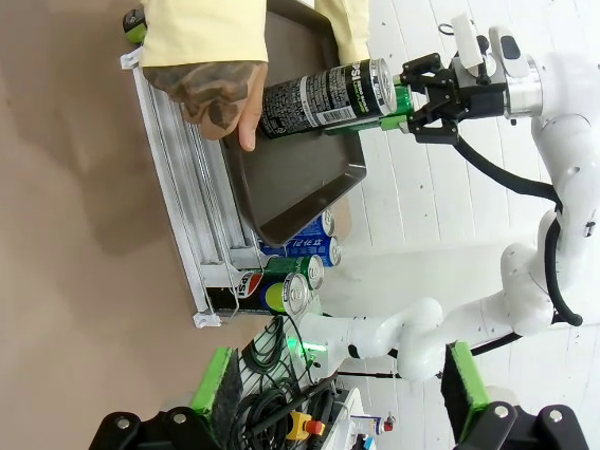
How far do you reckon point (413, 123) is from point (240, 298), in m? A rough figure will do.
0.32m
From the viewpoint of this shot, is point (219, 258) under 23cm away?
No
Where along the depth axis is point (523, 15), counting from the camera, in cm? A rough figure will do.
141cm
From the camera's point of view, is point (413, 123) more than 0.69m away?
No
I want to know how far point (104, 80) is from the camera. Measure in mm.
396mm
